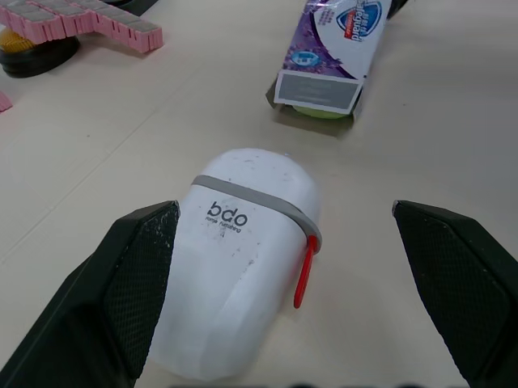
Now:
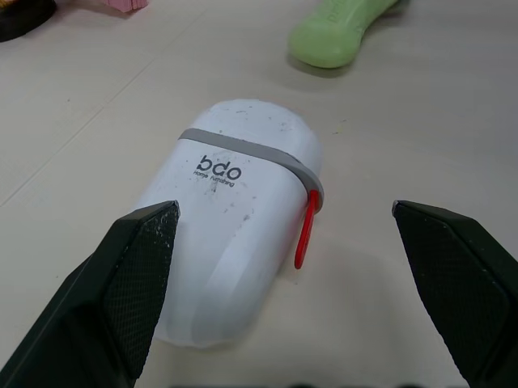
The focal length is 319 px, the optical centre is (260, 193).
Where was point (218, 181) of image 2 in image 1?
[227, 227]
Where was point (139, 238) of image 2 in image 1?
on the gripper
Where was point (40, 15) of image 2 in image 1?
[64, 53]
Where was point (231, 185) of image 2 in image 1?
[238, 231]
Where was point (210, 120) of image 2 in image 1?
[220, 167]
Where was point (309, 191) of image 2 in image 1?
[308, 236]
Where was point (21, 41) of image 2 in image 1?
[46, 77]
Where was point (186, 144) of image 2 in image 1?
[198, 190]
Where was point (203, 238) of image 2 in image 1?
[212, 280]
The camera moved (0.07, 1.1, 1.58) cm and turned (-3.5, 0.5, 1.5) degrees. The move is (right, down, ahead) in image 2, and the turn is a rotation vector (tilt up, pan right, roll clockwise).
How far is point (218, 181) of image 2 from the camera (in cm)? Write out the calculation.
Match in image 1: (227, 227)
Lens distortion: small
With the camera's turn undone = (227, 227) rotated by (3.5, -0.5, -1.5) degrees = (225, 208)
Shift in y = 208 − 181 = 27 px
Pixels from centre = 208 − 193 = 15 px
Depth = (focal length × move down − pixels from centre × move ahead) ÷ shift = (319 × 1.1 − 15 × 1.58) ÷ 27 = (350.9 − 23.7) ÷ 27 = 327.2 ÷ 27 = 12.1 cm
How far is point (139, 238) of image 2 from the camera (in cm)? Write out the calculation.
Match in image 1: it moves with the camera, so can't triangulate
Depth ≈ 7.2 cm
